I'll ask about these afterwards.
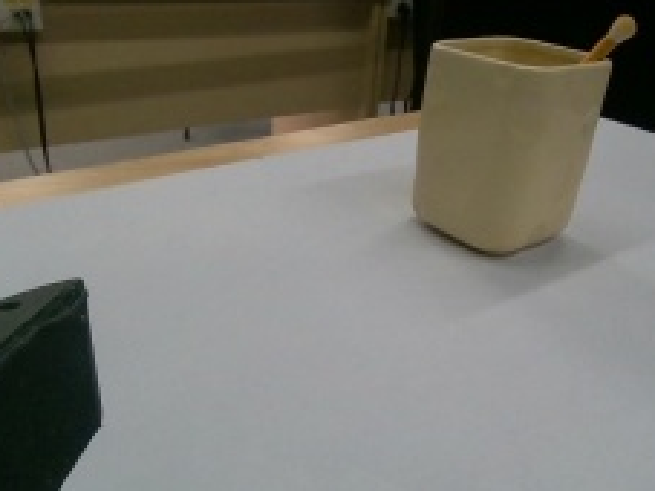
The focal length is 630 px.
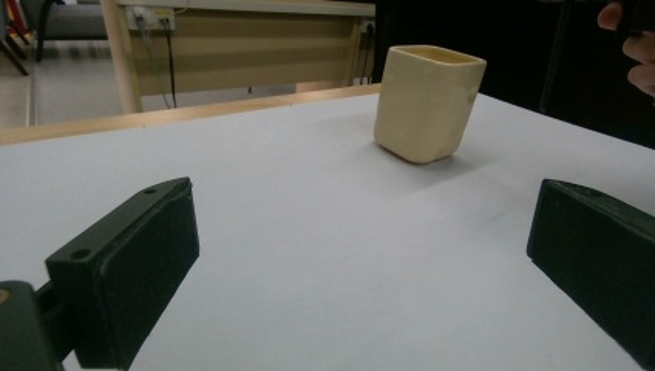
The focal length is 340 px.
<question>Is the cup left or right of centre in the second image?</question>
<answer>Right.</answer>
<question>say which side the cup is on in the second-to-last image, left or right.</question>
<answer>Right.</answer>
